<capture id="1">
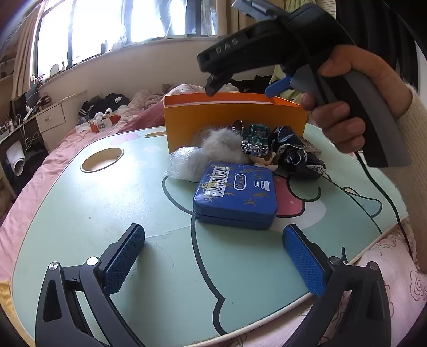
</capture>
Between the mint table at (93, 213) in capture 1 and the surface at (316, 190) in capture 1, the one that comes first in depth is the mint table at (93, 213) in capture 1.
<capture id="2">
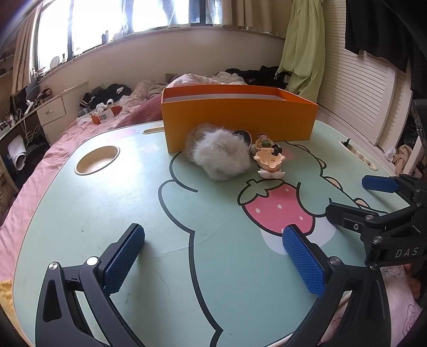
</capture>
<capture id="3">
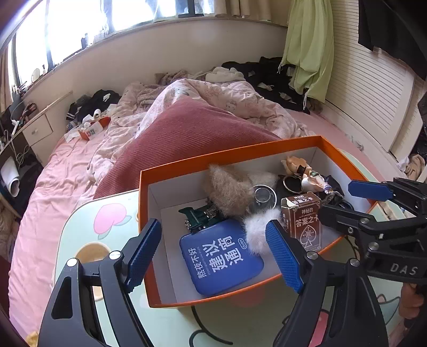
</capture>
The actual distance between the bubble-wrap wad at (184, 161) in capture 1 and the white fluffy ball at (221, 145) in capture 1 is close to 4.2cm.
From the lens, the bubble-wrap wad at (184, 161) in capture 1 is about 16.8cm away.
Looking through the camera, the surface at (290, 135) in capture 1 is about 17.9cm away.
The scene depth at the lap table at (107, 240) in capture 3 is 16.4cm.
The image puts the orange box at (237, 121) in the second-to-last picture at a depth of 20.2cm.
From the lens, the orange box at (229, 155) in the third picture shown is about 19.0cm away.
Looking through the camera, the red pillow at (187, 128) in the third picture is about 26.9cm away.
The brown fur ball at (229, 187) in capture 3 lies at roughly 17.4cm from the camera.
